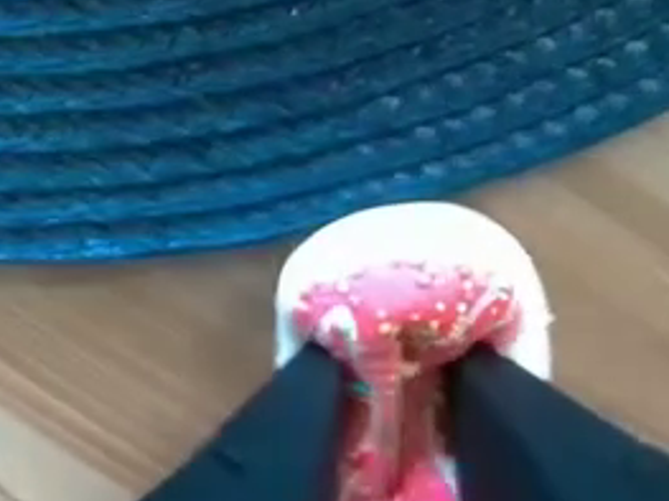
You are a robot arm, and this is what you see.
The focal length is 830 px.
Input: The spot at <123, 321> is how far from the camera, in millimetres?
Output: 124
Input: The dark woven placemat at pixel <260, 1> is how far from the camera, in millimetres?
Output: 103
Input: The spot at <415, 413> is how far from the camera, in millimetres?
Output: 104
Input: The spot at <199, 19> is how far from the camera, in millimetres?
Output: 104
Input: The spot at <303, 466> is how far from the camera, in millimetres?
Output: 70
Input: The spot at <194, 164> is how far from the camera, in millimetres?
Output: 112
